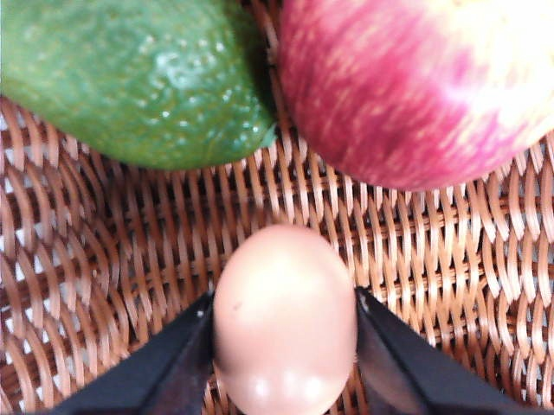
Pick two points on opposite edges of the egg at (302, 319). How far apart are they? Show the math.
True size ≈ 3.8 cm
Opposite edges: (214, 319), (355, 319)
Apparent size = 355 - 214 = 141 px
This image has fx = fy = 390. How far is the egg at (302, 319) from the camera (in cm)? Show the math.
Distance from the camera = focal length × true size / apparent size = 390 × 3.8 / 141 = 10.5 cm
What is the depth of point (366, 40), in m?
0.07
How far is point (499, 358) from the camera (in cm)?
14.7
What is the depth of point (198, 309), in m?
0.11
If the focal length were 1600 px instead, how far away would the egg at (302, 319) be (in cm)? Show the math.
Distance from the camera = focal length × true size / apparent size = 1600 × 3.8 / 141 = 43.1 cm
